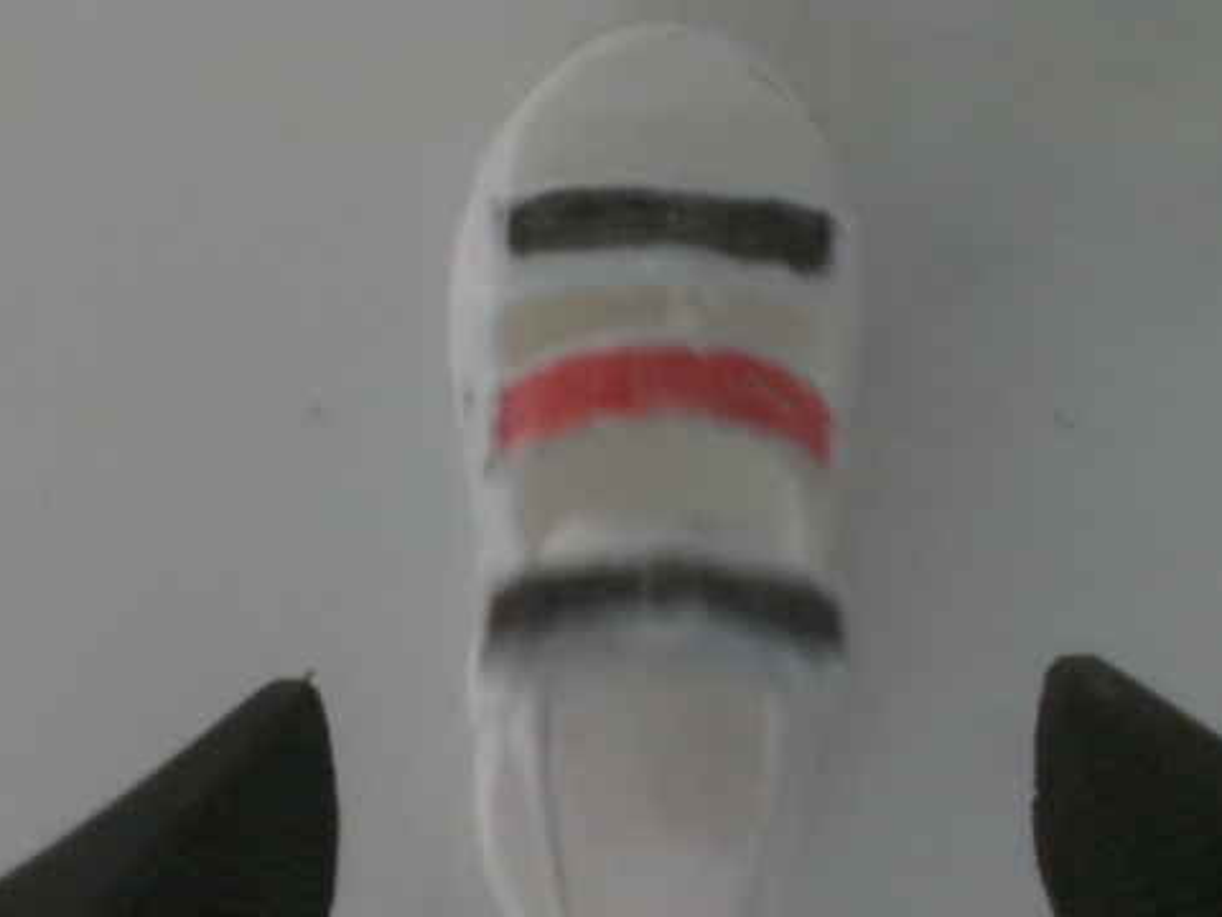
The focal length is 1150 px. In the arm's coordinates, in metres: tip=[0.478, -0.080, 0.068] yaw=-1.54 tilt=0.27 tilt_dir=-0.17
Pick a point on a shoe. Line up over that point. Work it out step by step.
Shoe: at (653, 436)
Going straight down, the gripper lands at: (673, 654)
Error right in the image ≈ -0.001 m
Error up in the image ≈ 0.028 m
Image right, in the arm's axes = (cos(yaw), sin(yaw)) = (cos(-1.54), sin(-1.54)) = (0.031, -1.000)
Image up, in the arm's axes = (-sin(yaw), cos(yaw)) = (1.000, 0.031)
Move = error right · image right + error up · image up = -0.001 · (0.031, -1.000) + 0.028 · (1.000, 0.031) = (0.028, 0.002) m
Target = tip + move = (0.478, -0.080) + (0.028, 0.002) = (0.506, -0.078) m
Length of the move = √(0.028² + 0.002²) = 0.028 m
Already lined up (within 0.02 m)? 0.028 ≥ 0.02, so no
